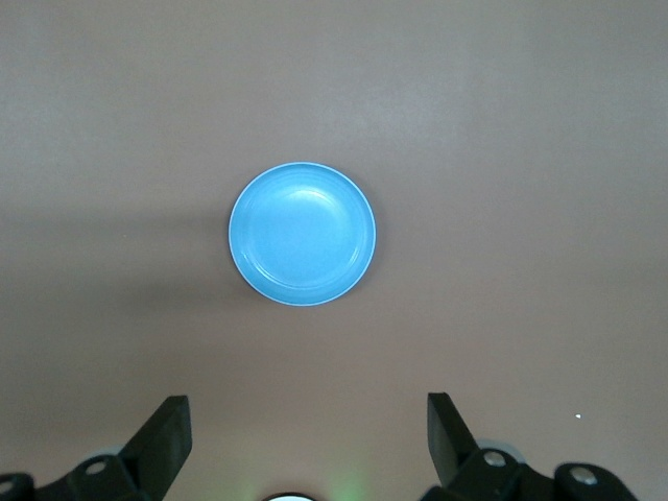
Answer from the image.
Is the blue plate small enough across to fit a 0.34 meters opening?

yes

